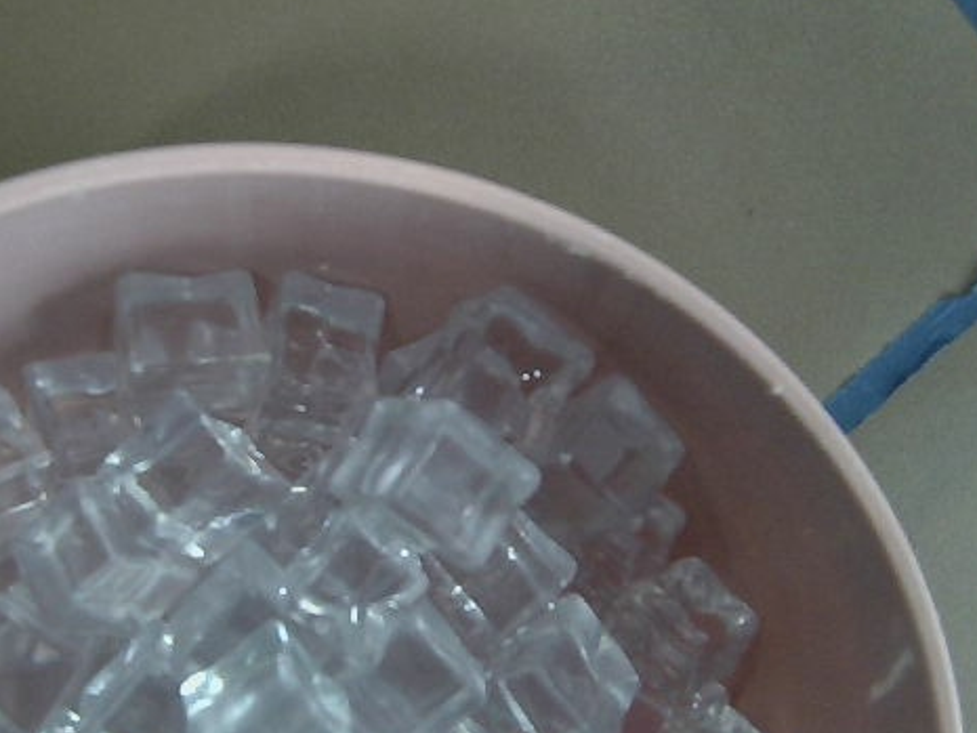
narrower than 4 cm, the ice @ (185, 332)? Yes
What is the depth value of the ice @ (185, 332)? 17.1 cm
